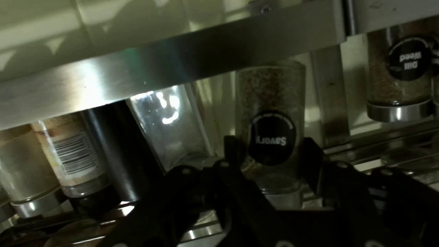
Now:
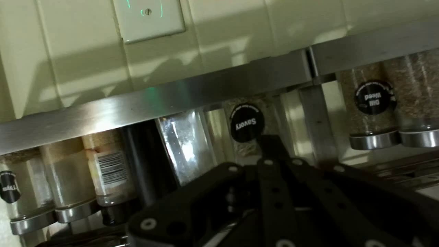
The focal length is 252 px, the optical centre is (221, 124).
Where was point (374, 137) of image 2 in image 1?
[400, 108]
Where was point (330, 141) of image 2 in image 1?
[342, 106]
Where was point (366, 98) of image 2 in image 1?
[401, 59]
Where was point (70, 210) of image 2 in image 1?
[31, 203]
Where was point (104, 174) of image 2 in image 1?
[65, 162]
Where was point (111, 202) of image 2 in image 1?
[81, 193]
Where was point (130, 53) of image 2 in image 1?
out of view
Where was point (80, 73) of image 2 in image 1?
[9, 19]
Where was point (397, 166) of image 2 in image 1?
[412, 132]
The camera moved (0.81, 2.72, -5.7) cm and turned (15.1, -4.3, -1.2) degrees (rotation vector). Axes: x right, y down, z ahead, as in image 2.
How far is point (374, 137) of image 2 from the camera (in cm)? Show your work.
Same point in image 1: (400, 108)
Lens distortion: small
Corrected for the turn = (400, 108) rotated by (-15.1, 4.3, 1.2) degrees = (434, 181)
Disparity in x = 434 - 374 = 60 px
Pixels from centre = 434 - 221 = 213 px
Depth = (focal length * move right - pixels from centre * move ahead) / disparity = (252 * 0.81 - 213 * (-5.7)) / 60 = (204.12 - (-1214.1)) / 60 = 1418.22 / 60 = 23.6 cm
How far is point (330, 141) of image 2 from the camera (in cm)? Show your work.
Same point in image 1: (342, 106)
Lens distortion: small
Corrected for the turn = (342, 106) rotated by (-15.1, 4.3, 1.2) degrees = (368, 177)
Disparity in x = 368 - 330 = 38 px
Pixels from centre = 368 - 221 = 147 px
Depth = (focal length * move right - pixels from centre * move ahead) / disparity = (252 * 0.81 - 147 * (-5.7)) / 38 = (204.12 - (-837.9)) / 38 = 1042.02 / 38 = 27.4 cm
